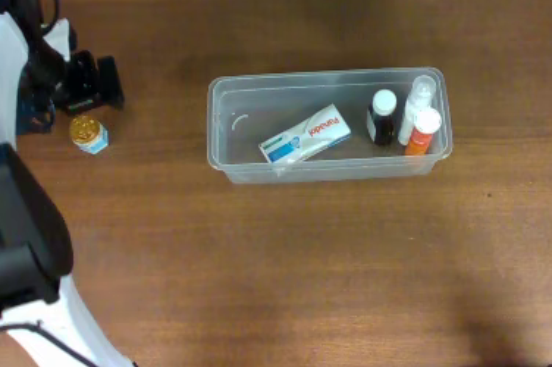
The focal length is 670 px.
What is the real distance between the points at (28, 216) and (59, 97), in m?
0.31
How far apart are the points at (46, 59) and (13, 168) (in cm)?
27.1
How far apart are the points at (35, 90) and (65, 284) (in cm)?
27.1
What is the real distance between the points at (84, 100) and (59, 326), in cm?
30.8
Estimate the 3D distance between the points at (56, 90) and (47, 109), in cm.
3.7
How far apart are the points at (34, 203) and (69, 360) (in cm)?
17.2
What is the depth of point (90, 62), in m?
0.81
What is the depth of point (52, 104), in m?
0.79
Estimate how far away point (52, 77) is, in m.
0.75
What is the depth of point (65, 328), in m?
0.57
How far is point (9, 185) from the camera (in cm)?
49.0
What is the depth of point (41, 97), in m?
0.77
